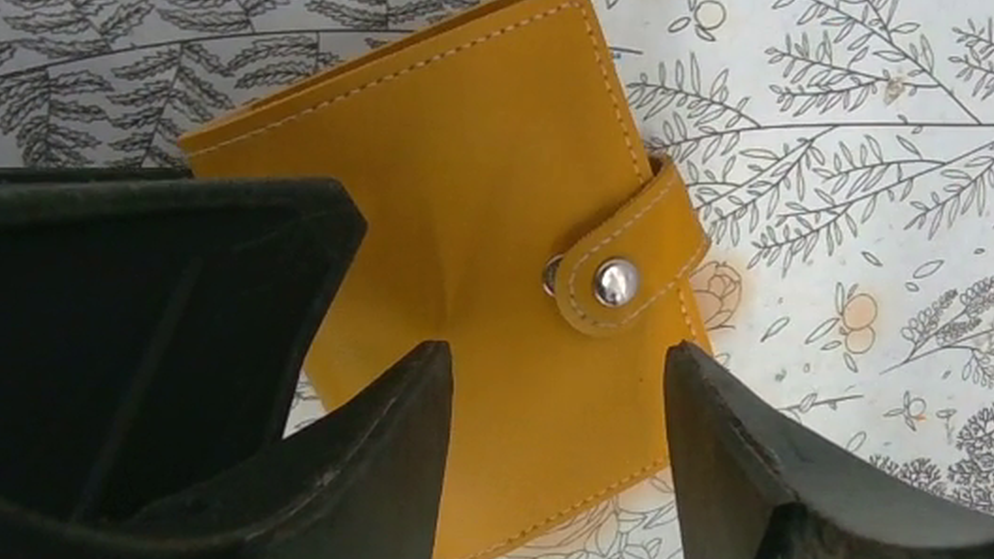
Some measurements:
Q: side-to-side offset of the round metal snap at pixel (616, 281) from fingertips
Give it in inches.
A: 0.5 inches right
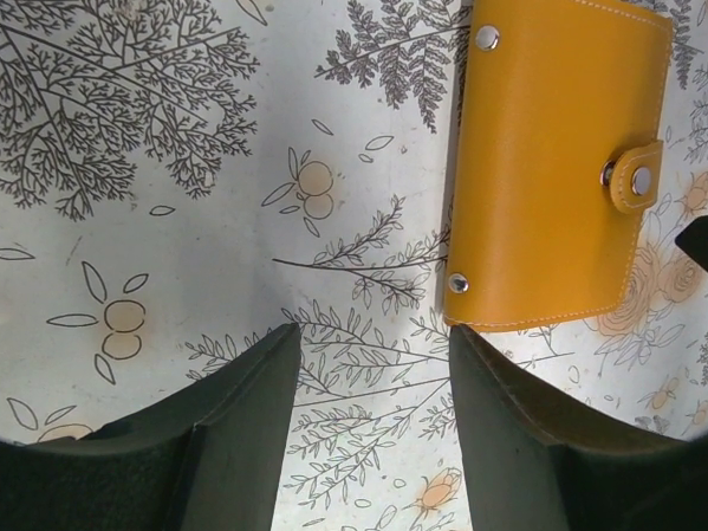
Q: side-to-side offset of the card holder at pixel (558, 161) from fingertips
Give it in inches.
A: 2.2 inches right
